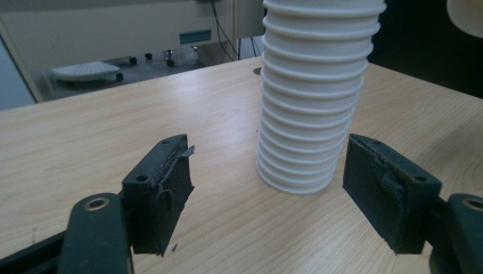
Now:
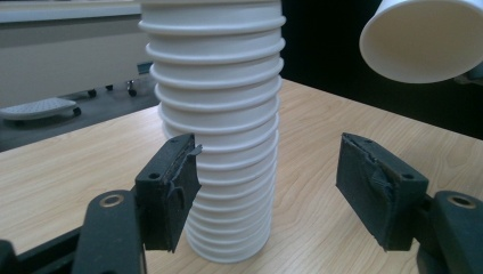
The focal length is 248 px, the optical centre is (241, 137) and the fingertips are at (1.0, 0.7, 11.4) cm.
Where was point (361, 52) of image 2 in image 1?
[450, 16]
